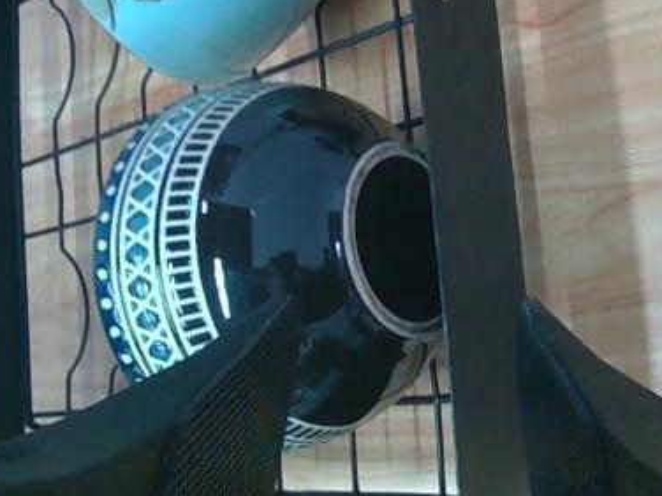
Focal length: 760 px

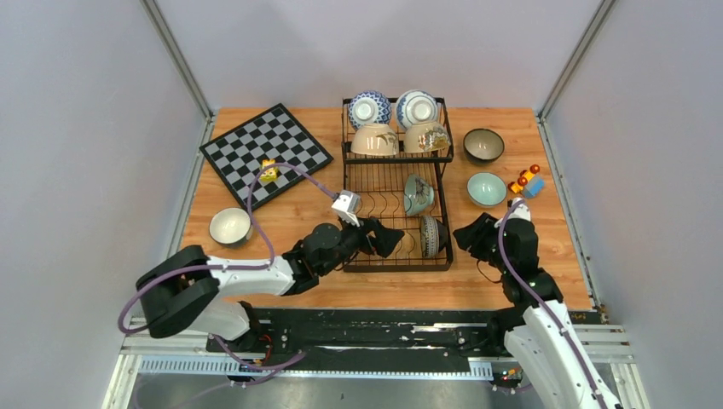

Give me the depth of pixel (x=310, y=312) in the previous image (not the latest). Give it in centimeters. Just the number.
18
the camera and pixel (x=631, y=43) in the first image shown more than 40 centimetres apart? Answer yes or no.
No
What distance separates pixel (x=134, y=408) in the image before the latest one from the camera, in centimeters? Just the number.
9
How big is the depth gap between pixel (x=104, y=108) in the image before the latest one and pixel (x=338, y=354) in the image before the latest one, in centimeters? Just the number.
22
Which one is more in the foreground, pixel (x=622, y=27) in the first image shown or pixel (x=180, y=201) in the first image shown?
pixel (x=180, y=201) in the first image shown
